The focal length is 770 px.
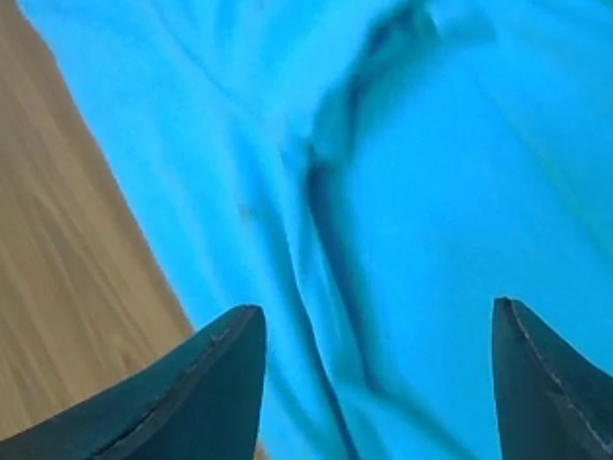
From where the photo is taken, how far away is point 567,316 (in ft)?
0.729

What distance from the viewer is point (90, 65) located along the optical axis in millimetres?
352

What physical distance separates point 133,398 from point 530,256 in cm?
15.8

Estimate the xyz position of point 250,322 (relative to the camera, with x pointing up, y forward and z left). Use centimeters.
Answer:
(-1.6, 13.6, 0.9)

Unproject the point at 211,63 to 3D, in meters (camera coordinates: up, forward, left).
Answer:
(0.063, 0.296, 0.035)

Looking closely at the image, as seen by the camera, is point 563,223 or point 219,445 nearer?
point 219,445

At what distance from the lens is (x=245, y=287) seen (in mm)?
286

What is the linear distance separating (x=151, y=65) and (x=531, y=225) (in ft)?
0.572

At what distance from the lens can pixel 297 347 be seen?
10.55 inches

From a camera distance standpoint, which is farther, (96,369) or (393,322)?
(96,369)

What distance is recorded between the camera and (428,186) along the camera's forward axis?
251 mm

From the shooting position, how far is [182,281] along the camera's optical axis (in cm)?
31.6

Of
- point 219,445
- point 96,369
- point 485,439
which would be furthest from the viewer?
point 96,369

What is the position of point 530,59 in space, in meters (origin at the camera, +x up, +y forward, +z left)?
(0.052, 0.226, -0.068)

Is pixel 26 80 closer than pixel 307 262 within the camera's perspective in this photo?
No

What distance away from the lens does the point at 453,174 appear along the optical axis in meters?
0.245

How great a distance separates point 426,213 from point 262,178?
0.207ft

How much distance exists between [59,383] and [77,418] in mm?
310

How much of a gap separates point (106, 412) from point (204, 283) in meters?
0.211

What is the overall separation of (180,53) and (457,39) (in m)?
0.119

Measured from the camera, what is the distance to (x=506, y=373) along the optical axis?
0.419 feet

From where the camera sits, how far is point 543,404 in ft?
0.308

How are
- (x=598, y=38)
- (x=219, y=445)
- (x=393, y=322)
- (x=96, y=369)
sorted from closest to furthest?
(x=219, y=445), (x=598, y=38), (x=393, y=322), (x=96, y=369)
